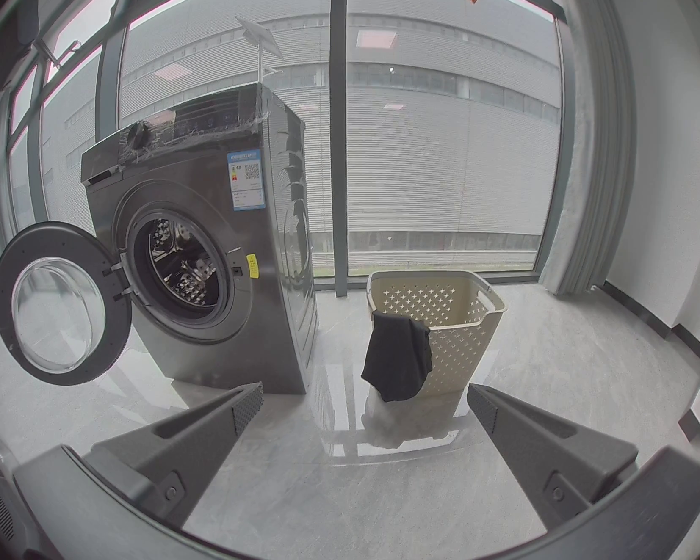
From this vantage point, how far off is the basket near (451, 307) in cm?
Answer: 76.4
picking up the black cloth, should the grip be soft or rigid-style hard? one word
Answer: Soft
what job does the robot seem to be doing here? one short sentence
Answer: It seems to be doing laundry, moving clothes between a basket and a washing machine.
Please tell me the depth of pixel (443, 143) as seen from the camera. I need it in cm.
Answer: 100.1
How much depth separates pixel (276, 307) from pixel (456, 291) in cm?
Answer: 23.2
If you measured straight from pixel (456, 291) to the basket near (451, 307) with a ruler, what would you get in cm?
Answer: 6.9
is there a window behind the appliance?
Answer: Yes, a large one.
